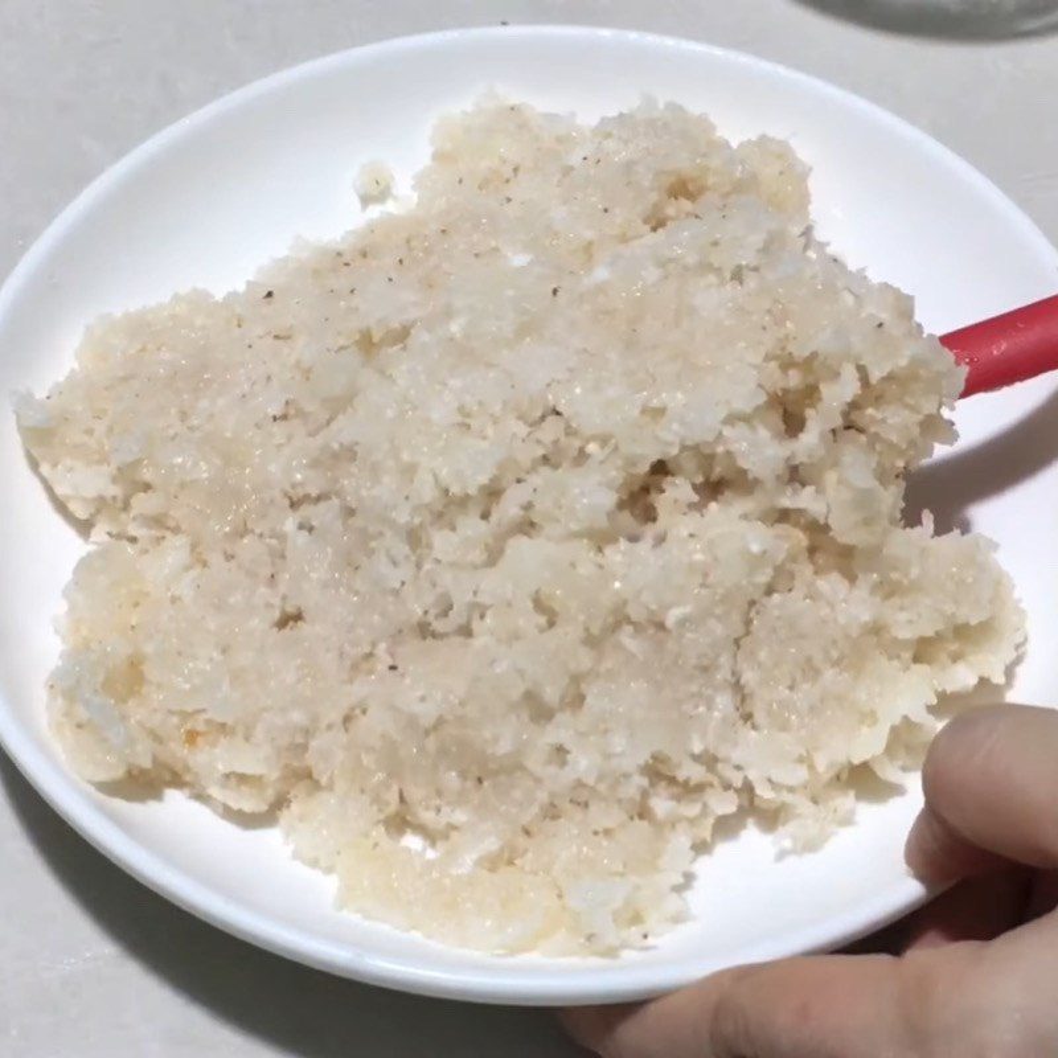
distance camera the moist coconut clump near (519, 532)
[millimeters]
Maybe 284 mm.
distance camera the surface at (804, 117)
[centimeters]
The camera is 33.3 cm from the surface at (804, 117).
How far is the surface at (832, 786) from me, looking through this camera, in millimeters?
About 277 mm from the camera.
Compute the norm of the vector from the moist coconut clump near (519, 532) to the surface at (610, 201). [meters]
approx 0.059 m
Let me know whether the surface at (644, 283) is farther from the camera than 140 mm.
yes
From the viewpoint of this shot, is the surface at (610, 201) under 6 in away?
no
